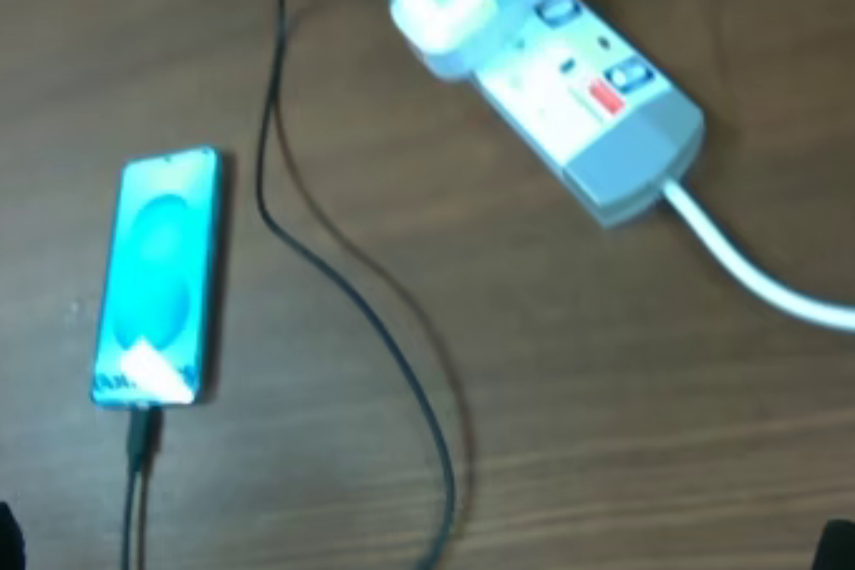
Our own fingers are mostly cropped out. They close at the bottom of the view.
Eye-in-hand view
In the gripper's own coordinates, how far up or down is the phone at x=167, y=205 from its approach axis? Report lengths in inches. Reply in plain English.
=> The TCP, moving up or down in the gripper's frame to center on the phone at x=167, y=205, needs to go 3.7 inches down.
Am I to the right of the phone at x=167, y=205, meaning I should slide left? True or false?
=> true
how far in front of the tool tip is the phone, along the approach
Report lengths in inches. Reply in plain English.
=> The axial distance from the jaws to the phone is 14.2 inches.
